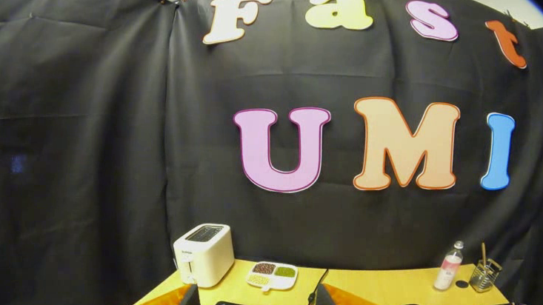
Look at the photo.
Q1. From the camera, how far is the spot at [164, 116]? Round it.
A1. About 0.85 m.

Q2. For this image, determine the depth of the spot at [288, 66]. Round it.
A2. I'd estimate 0.73 m.

Q3. Say how far the spot at [389, 292] is from the spot at [288, 66]. Round it.
A3. Around 0.87 m.

Q4. Depth to the spot at [440, 95], please. Round it.
A4. Its depth is about 0.58 m.

Q5. What's nearer the camera in this picture, the spot at [389, 292] or the spot at [231, 215]?
A5. The spot at [389, 292] is closer to the camera.

